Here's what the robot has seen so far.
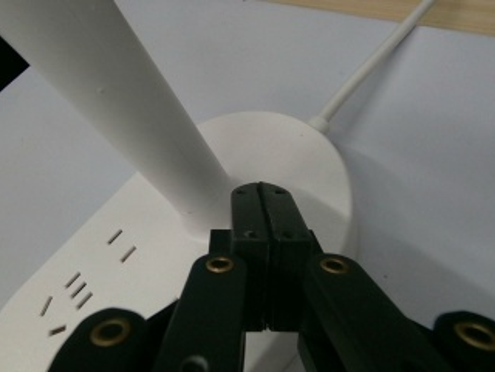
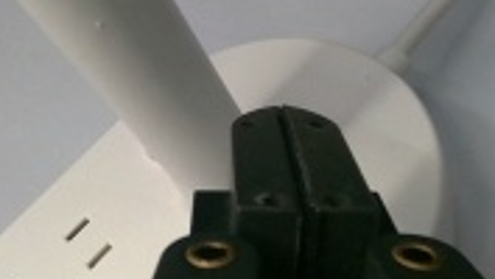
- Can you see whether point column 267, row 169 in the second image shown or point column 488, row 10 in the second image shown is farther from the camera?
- Point column 488, row 10 in the second image shown is the more distant one.
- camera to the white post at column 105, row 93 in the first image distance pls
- I'd say 7.4cm.
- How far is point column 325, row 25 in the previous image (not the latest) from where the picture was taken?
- Looks like 21.6cm.
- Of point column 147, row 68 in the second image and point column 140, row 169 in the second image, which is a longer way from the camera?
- Point column 140, row 169 in the second image, I'd say.
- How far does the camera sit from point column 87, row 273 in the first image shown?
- Maybe 13.4cm.
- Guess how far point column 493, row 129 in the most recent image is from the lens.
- Roughly 17.4cm from the viewpoint.
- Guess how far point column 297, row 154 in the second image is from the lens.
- The depth is 8.9cm.
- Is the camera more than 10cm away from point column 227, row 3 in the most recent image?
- yes
